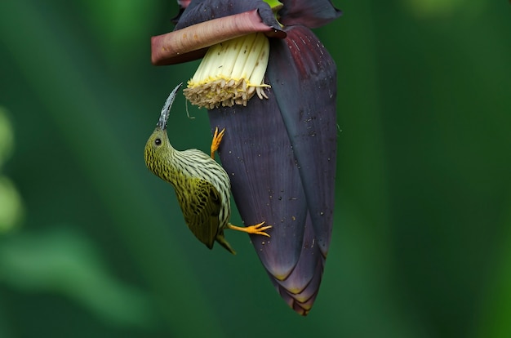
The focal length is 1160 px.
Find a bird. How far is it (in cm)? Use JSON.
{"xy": [196, 183], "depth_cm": 103.0}
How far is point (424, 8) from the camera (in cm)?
140.4
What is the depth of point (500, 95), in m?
1.396
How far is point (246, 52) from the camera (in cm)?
95.3
